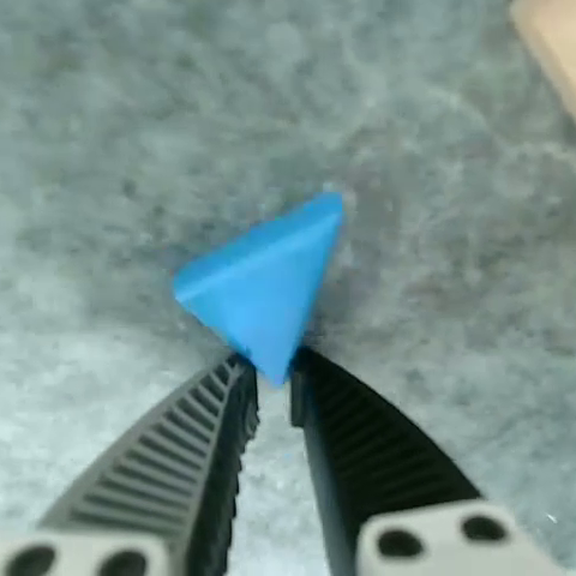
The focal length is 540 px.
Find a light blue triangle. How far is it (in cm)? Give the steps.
Pixel: (262, 277)
Edges: (211, 251), (316, 292)
Size in pixels = sqrt((316 - 211)^2 + (292 - 251)^2) = 113 px
True size ≈ 2.2 cm
Distance = focal length * true size / size in pixels = 540 * 2.2 / 113 = 10.5 cm
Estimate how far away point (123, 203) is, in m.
0.100
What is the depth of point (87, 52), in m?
0.084
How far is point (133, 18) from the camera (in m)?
0.082
